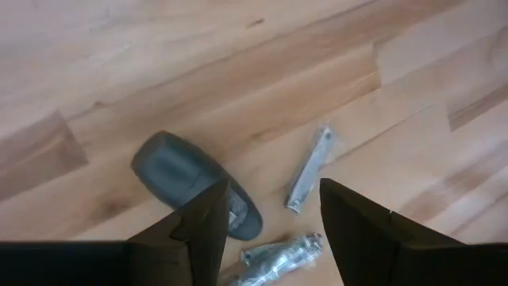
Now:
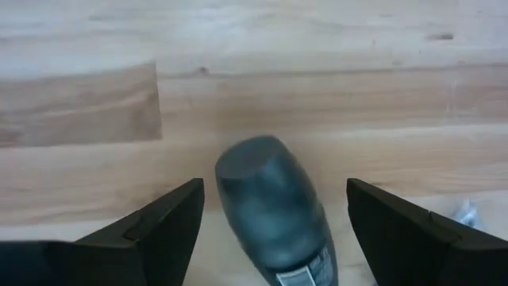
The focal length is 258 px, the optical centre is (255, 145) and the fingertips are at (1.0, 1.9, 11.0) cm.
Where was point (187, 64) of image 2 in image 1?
[84, 103]
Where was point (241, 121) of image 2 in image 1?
[141, 127]
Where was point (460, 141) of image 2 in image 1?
[299, 86]
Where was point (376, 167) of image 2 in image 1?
[252, 122]
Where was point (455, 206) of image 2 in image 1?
[316, 129]
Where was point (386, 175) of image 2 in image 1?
[263, 125]
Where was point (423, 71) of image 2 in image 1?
[254, 49]
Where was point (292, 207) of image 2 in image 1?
[188, 170]
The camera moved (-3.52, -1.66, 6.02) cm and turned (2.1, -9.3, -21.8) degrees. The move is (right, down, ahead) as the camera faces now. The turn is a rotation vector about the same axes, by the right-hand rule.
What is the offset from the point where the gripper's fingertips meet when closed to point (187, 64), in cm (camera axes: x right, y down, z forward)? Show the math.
Match in image 1: (84, 103)
Lens distortion: small
Without the rotation = (84, 103) rotated by (-2.1, 9.3, 21.8) degrees = (162, 68)
Shift in x = 162 − 187 = -25 px
Pixels from centre = 162 − 255 = -93 px
Depth = (focal length × move right − pixels from centre × move ahead) ÷ shift = (258 × (-3.52) − (-93) × 6.02) ÷ (-25) = (-908.16 − (-559.86)) ÷ (-25) = -348.3 ÷ (-25) = 13.9 cm
Right of the camera = (x − centre x) × depth ÷ focal length = (187 − 255) × 13.9 ÷ 258 = -3.7 cm
Down from the camera = (y − centre y) × depth ÷ focal length = (64 − 145) × 13.9 ÷ 258 = -4.4 cm
From the fingertips = (right, down, depth) − fingertips = (-3.7, -4.4, 13.9) − (1.0, 1.9, 11.0) = (-4.7, -6.3, 2.9) cm
Between the fingers? no
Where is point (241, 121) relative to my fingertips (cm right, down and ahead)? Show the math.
Match in image 1: (141, 127)
Lens distortion: small
Without the rotation = (141, 127) rotated by (-2.1, 9.3, 21.8) degrees = (200, 106)
Shift in x = 200 − 241 = -41 px
Pixels from centre = 200 − 255 = -55 px
Depth = (focal length × move right − pixels from centre × move ahead) ÷ shift = (258 × (-3.52) − (-55) × 6.02) ÷ (-41) = (-908.16 − (-331.1)) ÷ (-41) = -577.06 ÷ (-41) = 14.1 cm
Right of the camera = (x − centre x) × depth ÷ focal length = (241 − 255) × 14.1 ÷ 258 = -0.8 cm
Down from the camera = (y − centre y) × depth ÷ focal length = (121 − 145) × 14.1 ÷ 258 = -1.3 cm
From the fingertips = (right, down, depth) − fingertips = (-0.8, -1.3, 14.1) − (1.0, 1.9, 11.0) = (-1.8, -3.2, 3.1) cm
Between the fingers? no
